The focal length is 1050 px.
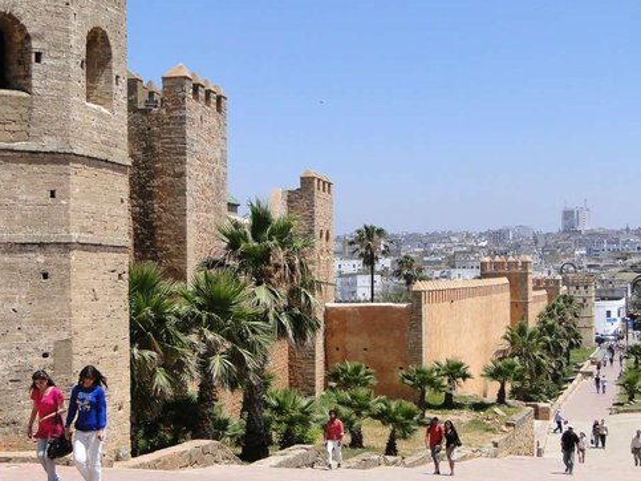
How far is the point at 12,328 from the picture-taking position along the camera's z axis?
1378 cm

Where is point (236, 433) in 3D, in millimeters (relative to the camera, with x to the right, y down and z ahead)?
(-1675, 3869, 20899)

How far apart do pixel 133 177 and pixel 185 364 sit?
674cm

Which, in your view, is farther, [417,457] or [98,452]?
[417,457]

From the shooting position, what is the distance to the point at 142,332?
56.9 ft

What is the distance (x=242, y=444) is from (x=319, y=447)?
1553 mm

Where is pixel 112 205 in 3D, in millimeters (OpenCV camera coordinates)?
(-3051, -515, 15259)

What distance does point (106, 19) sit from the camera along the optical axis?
49.8 feet

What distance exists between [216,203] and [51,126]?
1087cm

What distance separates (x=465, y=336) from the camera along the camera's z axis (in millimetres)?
40674

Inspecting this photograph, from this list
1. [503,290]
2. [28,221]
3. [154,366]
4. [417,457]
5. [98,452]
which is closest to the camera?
[98,452]

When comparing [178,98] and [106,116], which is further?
[178,98]

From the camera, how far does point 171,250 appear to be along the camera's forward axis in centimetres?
2293

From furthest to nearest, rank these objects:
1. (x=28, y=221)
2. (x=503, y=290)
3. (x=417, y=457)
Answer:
(x=503, y=290)
(x=417, y=457)
(x=28, y=221)

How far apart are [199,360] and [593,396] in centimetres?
3710

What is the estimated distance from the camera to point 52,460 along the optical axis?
10.1 metres

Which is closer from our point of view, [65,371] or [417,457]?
[65,371]

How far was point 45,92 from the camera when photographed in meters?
14.1

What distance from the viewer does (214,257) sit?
2400 cm

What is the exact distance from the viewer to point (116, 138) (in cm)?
1538

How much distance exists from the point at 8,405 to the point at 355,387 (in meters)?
14.8

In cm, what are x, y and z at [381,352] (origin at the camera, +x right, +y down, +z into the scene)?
(190, 349, 3263)

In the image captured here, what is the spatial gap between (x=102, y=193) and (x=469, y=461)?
11368 mm
